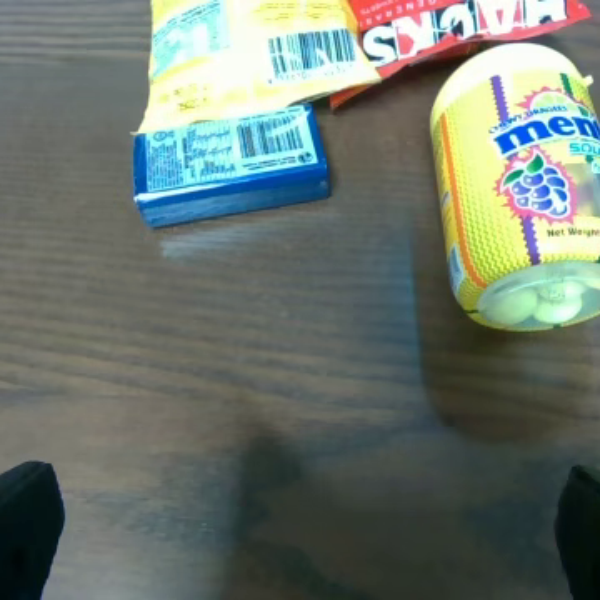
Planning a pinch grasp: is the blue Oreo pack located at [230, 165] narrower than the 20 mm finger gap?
No.
